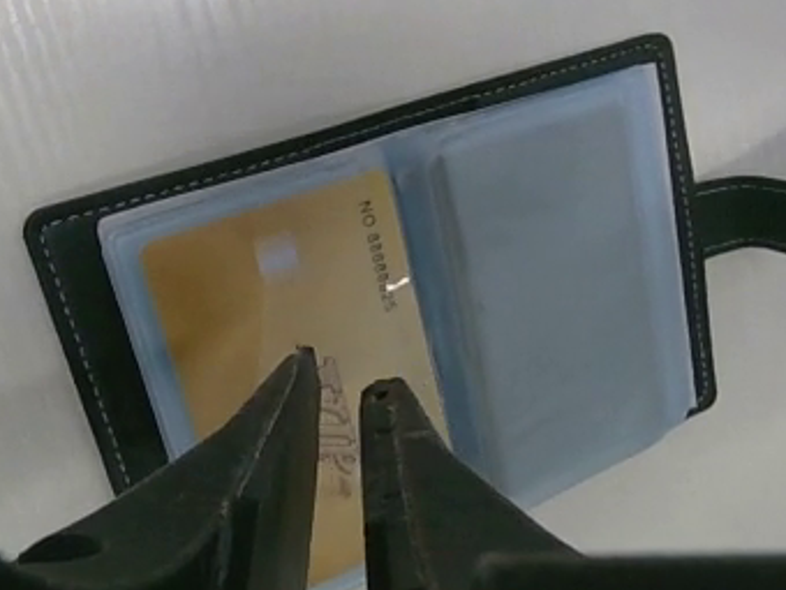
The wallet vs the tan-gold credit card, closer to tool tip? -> tan-gold credit card
